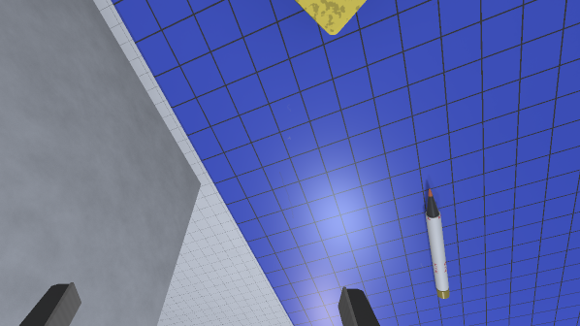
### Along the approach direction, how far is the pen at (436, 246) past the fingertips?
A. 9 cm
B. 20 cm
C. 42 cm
A

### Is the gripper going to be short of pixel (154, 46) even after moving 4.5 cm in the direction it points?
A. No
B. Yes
B

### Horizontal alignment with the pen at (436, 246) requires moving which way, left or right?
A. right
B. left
A

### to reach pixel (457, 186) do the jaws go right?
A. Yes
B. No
A

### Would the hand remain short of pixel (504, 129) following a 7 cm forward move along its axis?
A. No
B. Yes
B

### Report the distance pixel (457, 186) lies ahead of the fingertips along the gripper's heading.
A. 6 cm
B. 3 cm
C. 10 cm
C

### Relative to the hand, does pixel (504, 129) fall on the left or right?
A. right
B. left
A

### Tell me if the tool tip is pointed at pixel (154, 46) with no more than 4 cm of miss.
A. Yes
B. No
B

